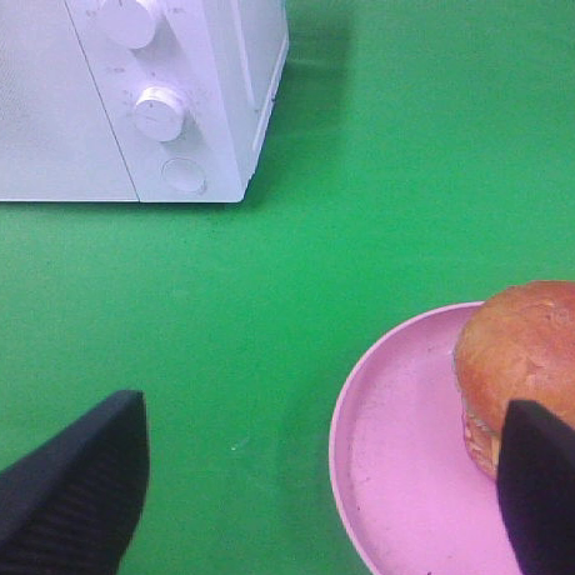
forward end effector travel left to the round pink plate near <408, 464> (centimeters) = 20.4
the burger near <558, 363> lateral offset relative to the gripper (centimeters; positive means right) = 11.2
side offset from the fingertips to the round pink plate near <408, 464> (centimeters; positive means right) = 5.2
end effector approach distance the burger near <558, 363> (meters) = 0.158
